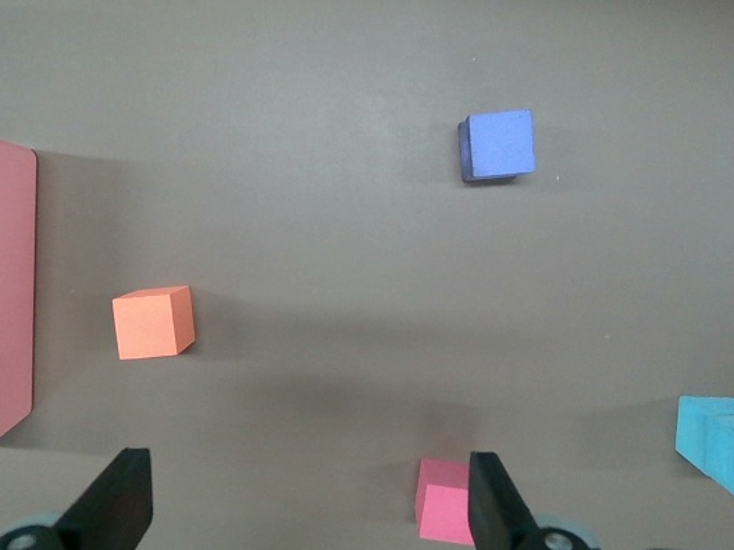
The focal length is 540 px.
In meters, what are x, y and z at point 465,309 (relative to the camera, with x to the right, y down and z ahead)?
(0.105, 0.036, 0.588)

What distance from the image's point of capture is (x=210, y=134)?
1.859ft

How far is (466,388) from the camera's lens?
598 mm

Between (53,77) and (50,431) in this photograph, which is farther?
(50,431)

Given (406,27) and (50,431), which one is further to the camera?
(50,431)

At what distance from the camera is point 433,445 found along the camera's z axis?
1.988ft

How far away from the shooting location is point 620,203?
574mm

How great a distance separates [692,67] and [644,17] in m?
0.072

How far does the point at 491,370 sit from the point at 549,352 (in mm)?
66

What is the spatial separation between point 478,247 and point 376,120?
17.4 centimetres

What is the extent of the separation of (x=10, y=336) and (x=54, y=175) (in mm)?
178

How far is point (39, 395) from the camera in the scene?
60.2 cm

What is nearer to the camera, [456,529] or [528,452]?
[456,529]

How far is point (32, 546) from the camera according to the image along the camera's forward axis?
0.330 ft

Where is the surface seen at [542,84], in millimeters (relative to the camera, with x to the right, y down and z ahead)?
(182, -199, 560)

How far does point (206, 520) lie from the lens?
0.618m

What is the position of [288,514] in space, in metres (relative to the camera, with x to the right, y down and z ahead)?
(-0.090, 0.273, 0.617)

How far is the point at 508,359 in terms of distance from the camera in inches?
23.39

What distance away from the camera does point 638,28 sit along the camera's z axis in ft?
1.816

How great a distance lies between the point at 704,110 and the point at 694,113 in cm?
1.0

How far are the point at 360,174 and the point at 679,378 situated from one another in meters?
0.410
